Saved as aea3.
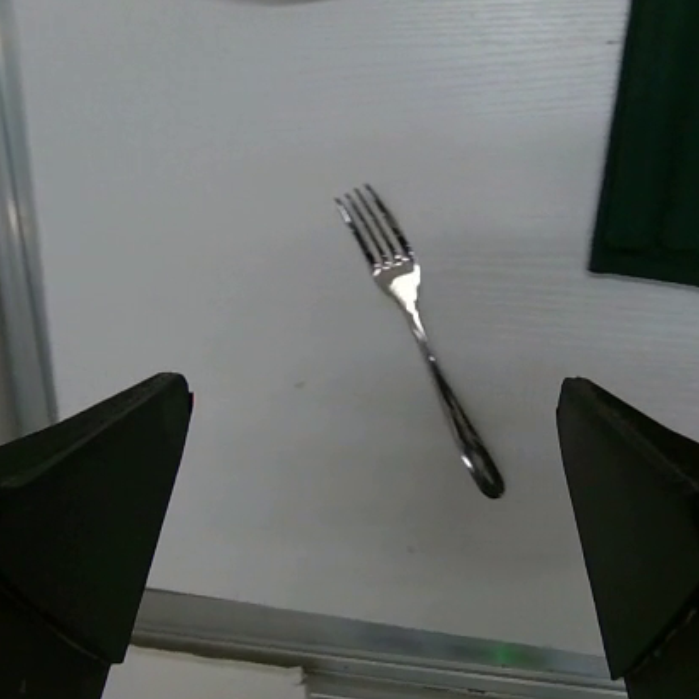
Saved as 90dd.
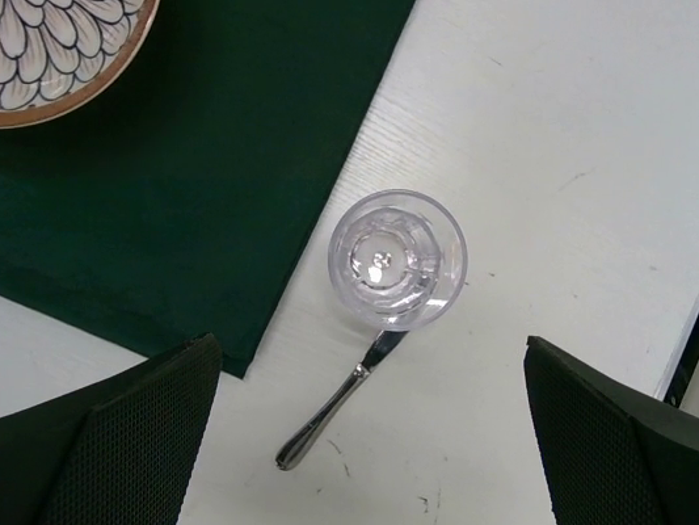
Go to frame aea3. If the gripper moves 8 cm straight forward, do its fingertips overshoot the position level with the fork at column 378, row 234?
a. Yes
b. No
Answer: b. No
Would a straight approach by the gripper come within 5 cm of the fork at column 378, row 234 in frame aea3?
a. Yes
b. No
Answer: b. No
